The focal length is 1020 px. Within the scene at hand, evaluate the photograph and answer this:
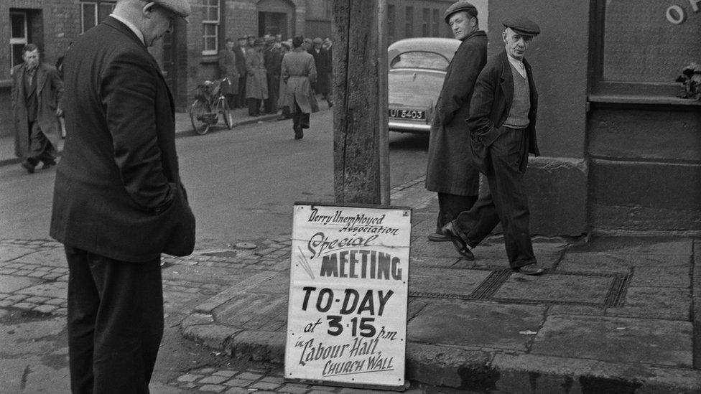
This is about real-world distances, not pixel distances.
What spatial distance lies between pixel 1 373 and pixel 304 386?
159cm

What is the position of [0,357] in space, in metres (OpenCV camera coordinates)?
(-1.92, 0.88, 5.59)

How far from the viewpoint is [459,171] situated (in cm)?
786

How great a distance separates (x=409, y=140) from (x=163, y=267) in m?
10.3

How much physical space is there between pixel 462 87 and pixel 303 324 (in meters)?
3.11

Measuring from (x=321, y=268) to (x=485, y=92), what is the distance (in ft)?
7.26

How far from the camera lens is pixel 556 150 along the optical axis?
791cm

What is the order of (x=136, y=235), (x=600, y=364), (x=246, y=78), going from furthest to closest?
1. (x=246, y=78)
2. (x=600, y=364)
3. (x=136, y=235)

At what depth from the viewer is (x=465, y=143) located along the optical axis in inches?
310

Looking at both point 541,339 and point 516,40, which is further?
point 516,40

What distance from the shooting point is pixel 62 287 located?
23.6 feet

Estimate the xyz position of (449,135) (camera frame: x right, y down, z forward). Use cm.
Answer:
(77, -48, 792)

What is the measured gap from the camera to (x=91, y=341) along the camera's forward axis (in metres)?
4.11

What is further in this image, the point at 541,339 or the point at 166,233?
the point at 541,339

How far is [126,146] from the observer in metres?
3.70

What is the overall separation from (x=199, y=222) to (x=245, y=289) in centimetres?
328

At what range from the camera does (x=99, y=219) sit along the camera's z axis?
388 cm

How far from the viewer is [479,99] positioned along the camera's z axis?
22.3 feet

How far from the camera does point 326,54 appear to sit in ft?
96.7

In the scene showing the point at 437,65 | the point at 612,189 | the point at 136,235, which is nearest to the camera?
the point at 136,235

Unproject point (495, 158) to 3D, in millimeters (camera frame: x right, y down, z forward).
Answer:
(970, -259, 6820)

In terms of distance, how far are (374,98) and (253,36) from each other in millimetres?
20454

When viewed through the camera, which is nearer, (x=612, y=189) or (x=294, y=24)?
(x=612, y=189)
